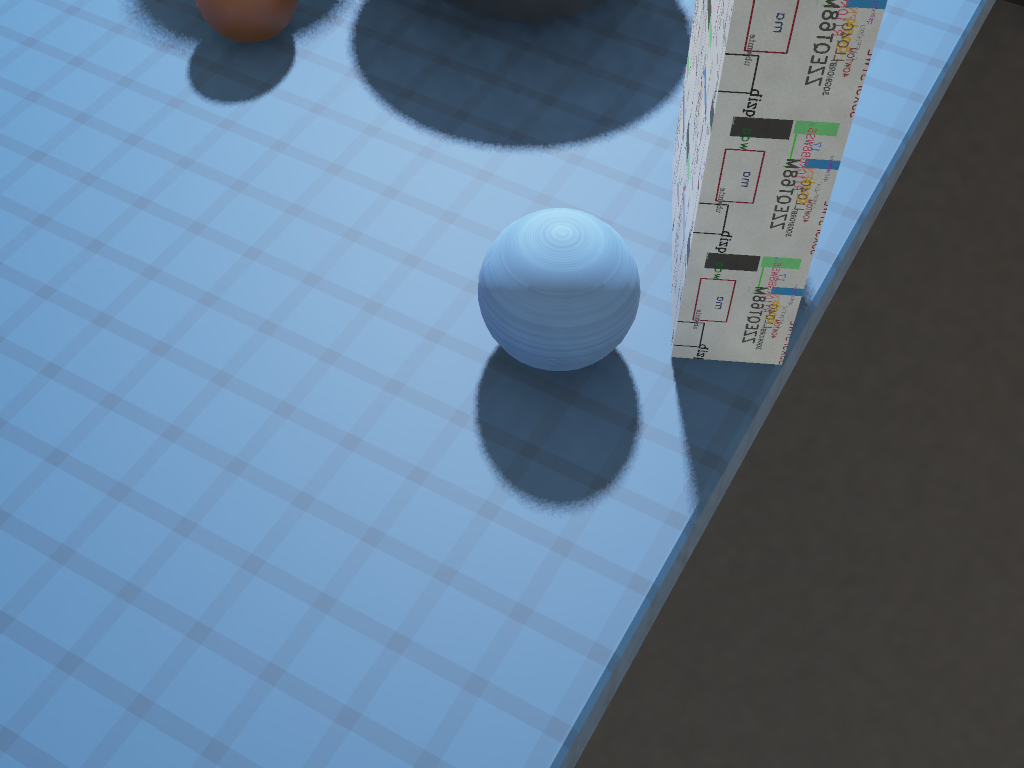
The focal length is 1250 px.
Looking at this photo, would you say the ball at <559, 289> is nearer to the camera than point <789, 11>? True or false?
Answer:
false
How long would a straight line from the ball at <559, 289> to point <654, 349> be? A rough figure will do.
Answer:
Measured in 3D, the distance from the ball at <559, 289> to point <654, 349> is 6 centimetres.
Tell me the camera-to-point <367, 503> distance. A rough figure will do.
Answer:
From where the picture was taken, point <367, 503> is about 39 centimetres away.
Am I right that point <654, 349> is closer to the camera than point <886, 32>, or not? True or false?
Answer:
true
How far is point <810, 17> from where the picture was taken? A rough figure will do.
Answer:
Point <810, 17> is at a depth of 31 centimetres.
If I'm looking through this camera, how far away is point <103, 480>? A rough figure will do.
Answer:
Along the camera's viewing axis, point <103, 480> is 39 centimetres out.
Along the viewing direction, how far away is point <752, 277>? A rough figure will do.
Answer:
Relative to the camera, point <752, 277> sits at a depth of 39 centimetres.
